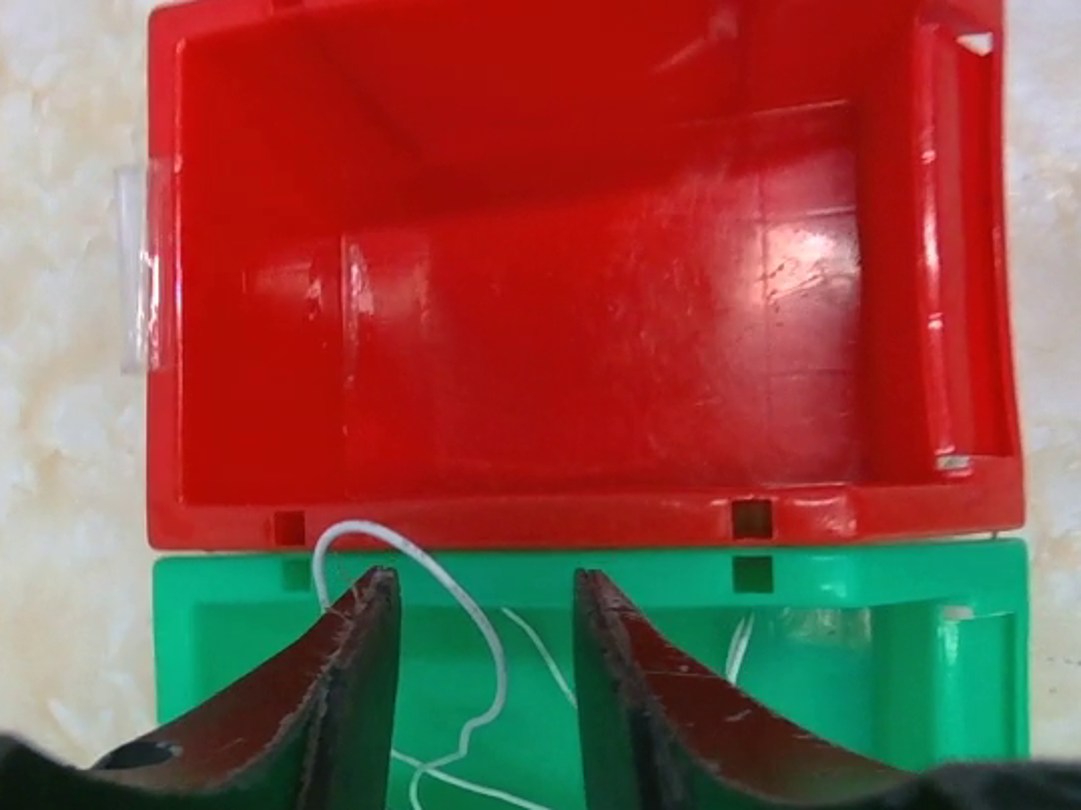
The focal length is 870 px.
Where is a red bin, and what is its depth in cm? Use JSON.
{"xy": [580, 239], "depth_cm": 23.8}
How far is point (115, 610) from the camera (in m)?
0.28
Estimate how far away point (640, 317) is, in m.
0.23
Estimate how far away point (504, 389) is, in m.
0.24
